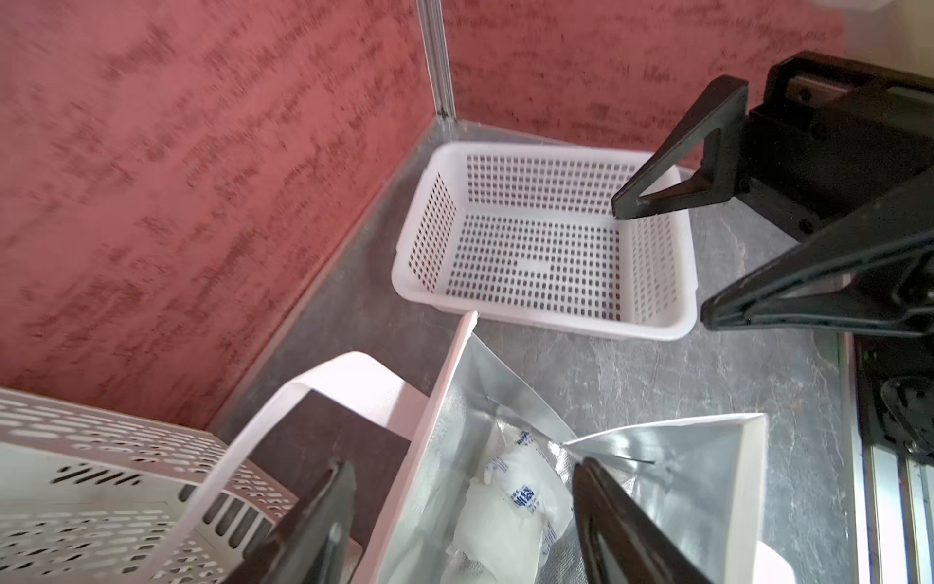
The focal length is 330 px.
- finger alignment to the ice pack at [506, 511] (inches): 2 right and 10 down
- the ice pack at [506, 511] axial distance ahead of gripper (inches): 6
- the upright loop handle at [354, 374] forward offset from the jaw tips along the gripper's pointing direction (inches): 2
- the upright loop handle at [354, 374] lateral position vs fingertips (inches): 2 left
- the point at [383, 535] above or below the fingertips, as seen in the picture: below
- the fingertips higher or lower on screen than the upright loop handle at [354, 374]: lower
